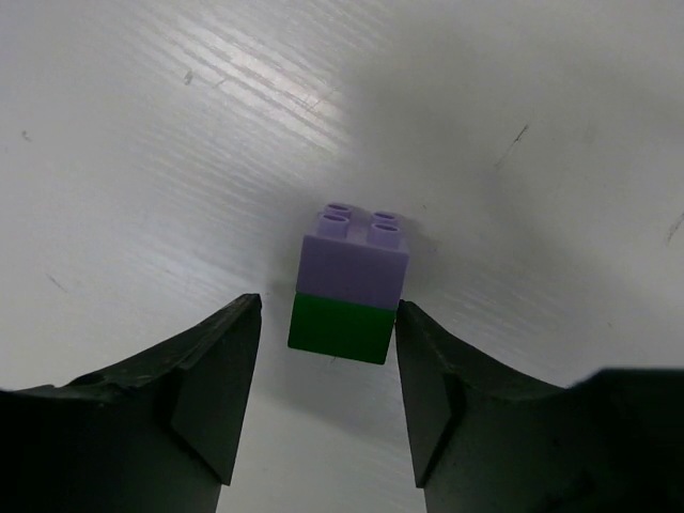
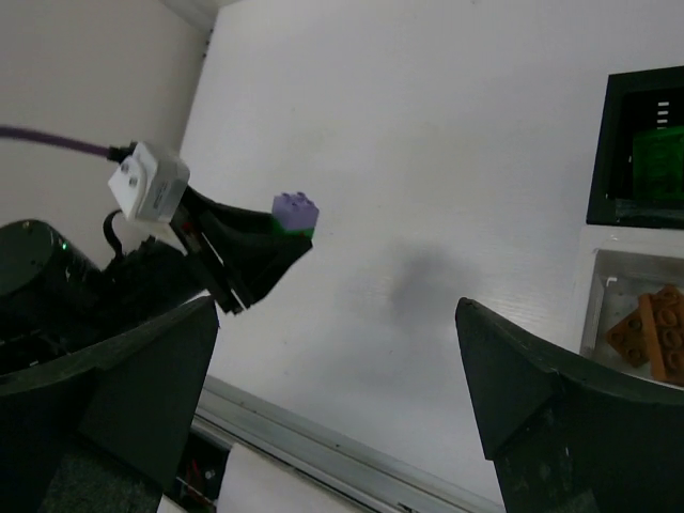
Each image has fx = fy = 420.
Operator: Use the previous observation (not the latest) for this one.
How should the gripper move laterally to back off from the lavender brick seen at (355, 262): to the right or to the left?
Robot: left
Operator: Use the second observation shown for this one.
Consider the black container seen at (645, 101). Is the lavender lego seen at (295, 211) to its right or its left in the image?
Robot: left
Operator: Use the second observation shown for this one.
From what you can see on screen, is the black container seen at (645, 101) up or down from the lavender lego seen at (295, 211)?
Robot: up
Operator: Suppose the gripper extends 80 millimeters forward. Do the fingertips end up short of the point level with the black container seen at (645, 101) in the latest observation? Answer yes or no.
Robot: yes
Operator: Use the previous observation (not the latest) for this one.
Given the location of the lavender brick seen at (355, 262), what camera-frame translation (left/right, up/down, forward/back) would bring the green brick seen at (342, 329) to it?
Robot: 4 millimeters to the right, then 21 millimeters up, then 7 millimeters back
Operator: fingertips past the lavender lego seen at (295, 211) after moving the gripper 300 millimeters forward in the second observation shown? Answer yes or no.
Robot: yes
